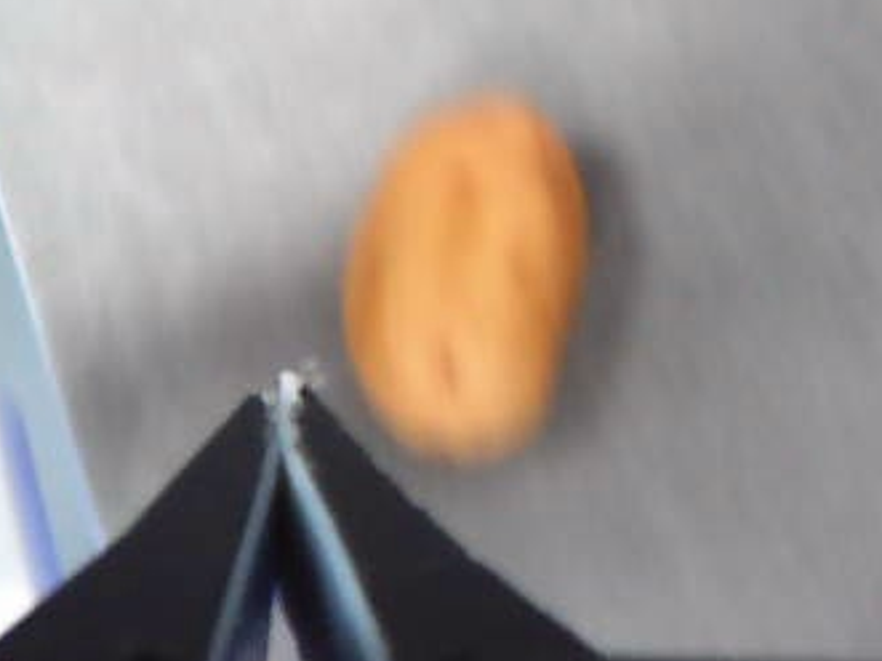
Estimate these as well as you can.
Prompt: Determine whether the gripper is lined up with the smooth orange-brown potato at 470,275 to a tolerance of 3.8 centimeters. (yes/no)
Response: no

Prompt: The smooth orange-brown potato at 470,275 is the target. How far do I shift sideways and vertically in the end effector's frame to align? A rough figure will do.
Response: right: 2 inches; down: 2 inches

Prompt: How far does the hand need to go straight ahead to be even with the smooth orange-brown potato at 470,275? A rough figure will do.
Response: 6 inches

